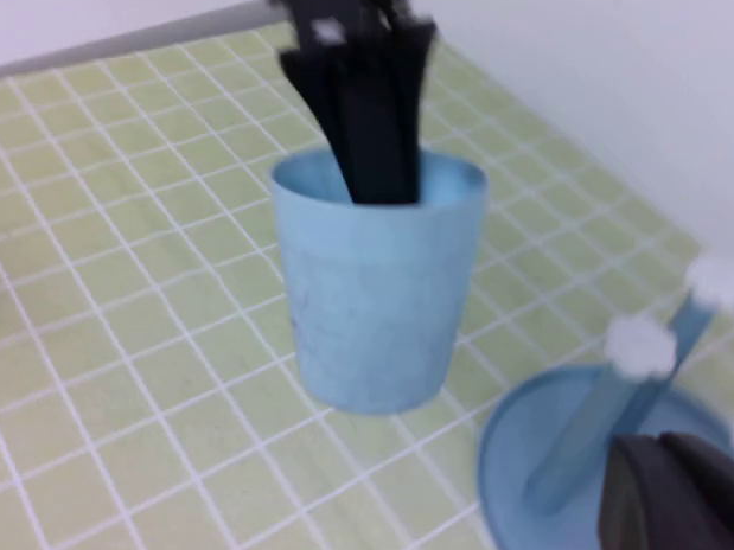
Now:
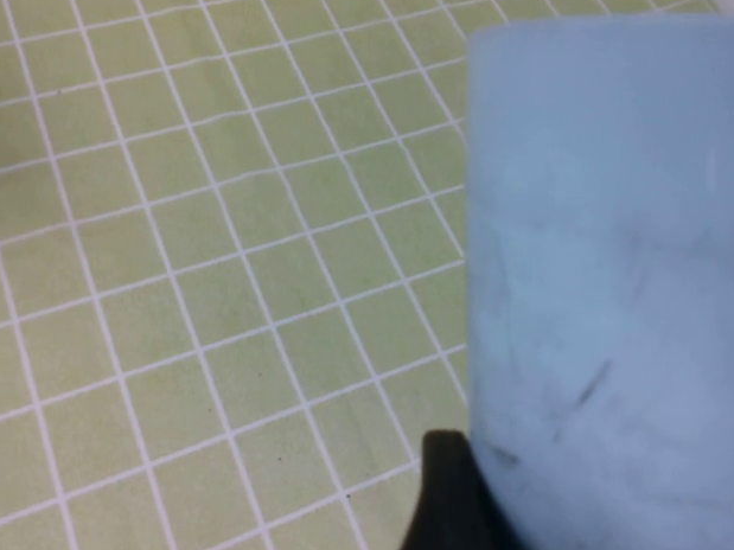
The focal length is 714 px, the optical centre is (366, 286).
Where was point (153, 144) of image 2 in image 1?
[97, 262]
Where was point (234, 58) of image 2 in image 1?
[157, 193]
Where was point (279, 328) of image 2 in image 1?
[228, 388]
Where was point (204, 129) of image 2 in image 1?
[140, 247]
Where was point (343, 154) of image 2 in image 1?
[262, 251]
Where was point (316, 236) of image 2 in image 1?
[249, 313]
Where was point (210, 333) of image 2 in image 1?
[167, 400]
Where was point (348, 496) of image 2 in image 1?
[308, 512]
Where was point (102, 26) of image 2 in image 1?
[41, 182]
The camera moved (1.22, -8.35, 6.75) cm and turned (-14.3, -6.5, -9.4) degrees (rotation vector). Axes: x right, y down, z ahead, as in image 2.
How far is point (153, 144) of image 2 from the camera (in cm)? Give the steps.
Same point in image 1: (97, 262)
Lens distortion: small
Corrected for the turn = (97, 262) rotated by (14.3, 6.5, 9.4) degrees = (198, 45)
Parallax in y = 45 - 144 = -99 px
Pixels from centre = 45 - 286 = -241 px
Depth = (focal length · move down - pixels from centre · move ahead) / parallax = (714 · (-8.35) - (-241) · 6.75) / (-99) = (-5961.9 - (-1626.75)) / (-99) = -4335.15 / (-99) = 43.8 cm
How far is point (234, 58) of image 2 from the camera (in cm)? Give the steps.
Same point in image 1: (157, 193)
Lens distortion: small
Corrected for the turn = (157, 193) rotated by (14.3, 6.5, 9.4) degrees = (265, -22)
Parallax in y = -22 - 58 = -80 px
Pixels from centre = -22 - 286 = -308 px
Depth = (focal length · move down - pixels from centre · move ahead) / parallax = (714 · (-8.35) - (-308) · 6.75) / (-80) = (-5961.9 - (-2079)) / (-80) = -3882.9 / (-80) = 48.5 cm
